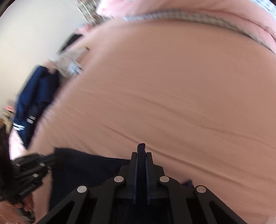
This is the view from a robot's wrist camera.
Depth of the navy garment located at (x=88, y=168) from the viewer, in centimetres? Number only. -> 15.3
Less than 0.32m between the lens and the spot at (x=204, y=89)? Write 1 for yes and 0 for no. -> 1
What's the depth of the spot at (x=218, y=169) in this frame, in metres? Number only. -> 0.091
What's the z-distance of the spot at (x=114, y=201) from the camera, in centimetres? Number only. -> 5.9
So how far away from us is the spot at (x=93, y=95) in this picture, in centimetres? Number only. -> 22.2
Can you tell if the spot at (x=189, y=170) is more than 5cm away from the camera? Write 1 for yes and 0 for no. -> 1
